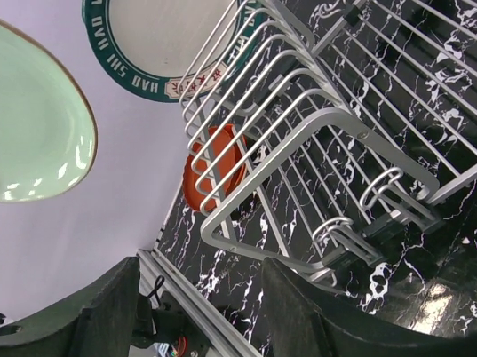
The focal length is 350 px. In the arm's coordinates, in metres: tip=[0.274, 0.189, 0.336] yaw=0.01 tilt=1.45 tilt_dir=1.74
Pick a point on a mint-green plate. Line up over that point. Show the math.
Mint-green plate: at (16, 139)
Where the gripper would land: (472, 337)
Error right in the picture ≈ -0.182 m
Error up in the picture ≈ 0.159 m
Picture right, in the arm's axes = (cos(yaw), sin(yaw)) = (cos(0.01), sin(0.01)) = (1.000, 0.010)
Picture up, in the arm's axes = (-sin(yaw), cos(yaw)) = (-0.010, 1.000)
Move = error right · picture right + error up · picture up = -0.182 · (1.000, 0.010) + 0.159 · (-0.010, 1.000) = (-0.184, 0.157) m
Target = tip + move = (0.274, 0.189) + (-0.184, 0.157) = (0.090, 0.346) m
Length of the move = √((-0.184)² + 0.157²) = 0.242 m
Already lined up (within 0.02 m)? 0.242 ≥ 0.02, so no
